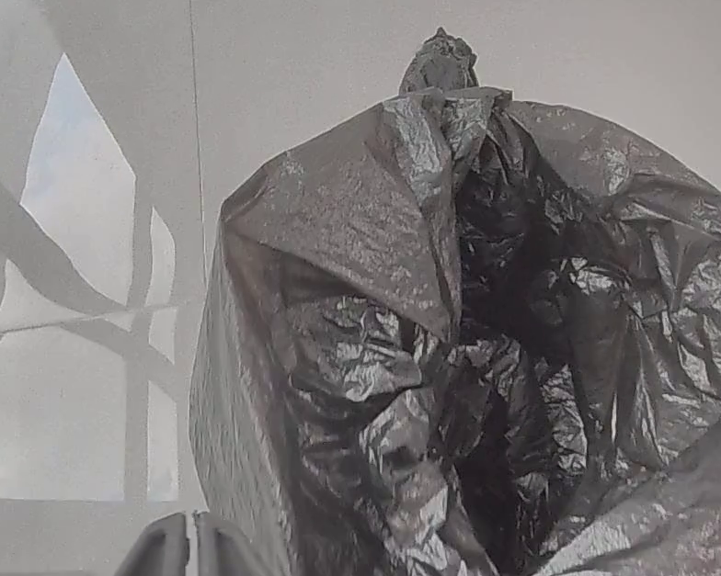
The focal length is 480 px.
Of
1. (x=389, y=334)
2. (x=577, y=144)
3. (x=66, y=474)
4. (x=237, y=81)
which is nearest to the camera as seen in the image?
(x=389, y=334)

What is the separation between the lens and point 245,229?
0.143 metres

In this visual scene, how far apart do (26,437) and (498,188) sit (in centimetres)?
44.0

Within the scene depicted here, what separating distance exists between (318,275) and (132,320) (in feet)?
1.165

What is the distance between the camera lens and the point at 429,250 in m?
0.157

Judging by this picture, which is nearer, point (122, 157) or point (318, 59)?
point (122, 157)

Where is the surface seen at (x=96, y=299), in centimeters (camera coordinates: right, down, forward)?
(-26.7, 1.4, 43.8)

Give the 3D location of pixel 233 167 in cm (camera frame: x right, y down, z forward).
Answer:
(-13.9, -13.8, 52.1)

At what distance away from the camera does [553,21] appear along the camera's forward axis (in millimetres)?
646

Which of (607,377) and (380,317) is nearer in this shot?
(380,317)

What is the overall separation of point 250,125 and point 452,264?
461 millimetres

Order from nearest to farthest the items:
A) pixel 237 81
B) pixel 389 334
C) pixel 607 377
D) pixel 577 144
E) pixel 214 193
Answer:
pixel 389 334 < pixel 577 144 < pixel 607 377 < pixel 214 193 < pixel 237 81

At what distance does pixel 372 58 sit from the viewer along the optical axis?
610mm

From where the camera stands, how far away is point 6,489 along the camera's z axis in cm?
33.8

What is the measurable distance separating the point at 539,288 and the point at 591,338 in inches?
1.40

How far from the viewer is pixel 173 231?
1.573 feet

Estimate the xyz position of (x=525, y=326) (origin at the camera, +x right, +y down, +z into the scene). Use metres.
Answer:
(0.088, 0.020, 0.263)

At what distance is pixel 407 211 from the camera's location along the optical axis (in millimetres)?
171

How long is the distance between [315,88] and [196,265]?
0.933ft

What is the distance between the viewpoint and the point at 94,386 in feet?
1.293

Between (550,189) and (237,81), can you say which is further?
(237,81)

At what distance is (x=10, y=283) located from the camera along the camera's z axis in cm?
44.5

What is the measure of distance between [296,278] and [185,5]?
80.0 centimetres
